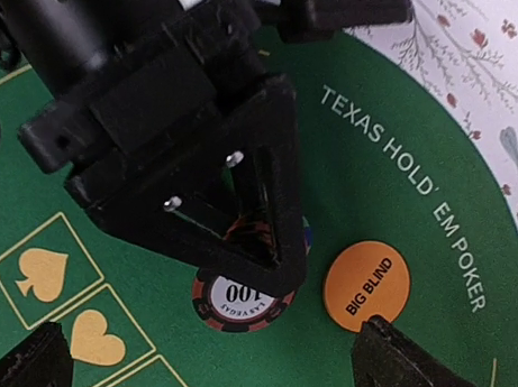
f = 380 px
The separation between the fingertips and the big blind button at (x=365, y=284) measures 0.117 m.
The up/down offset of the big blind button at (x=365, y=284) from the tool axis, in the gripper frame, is 0.051 m down.
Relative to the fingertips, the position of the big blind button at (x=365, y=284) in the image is higher.
